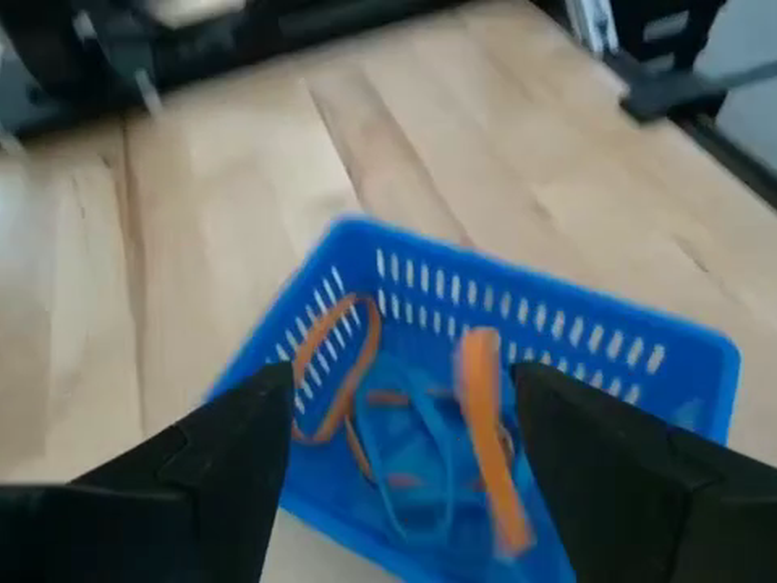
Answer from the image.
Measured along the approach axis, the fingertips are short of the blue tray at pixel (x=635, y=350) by 7.6 cm.
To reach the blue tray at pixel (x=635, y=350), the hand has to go right.
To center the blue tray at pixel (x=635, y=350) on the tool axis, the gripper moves 9.0 cm right and 2.8 cm down.
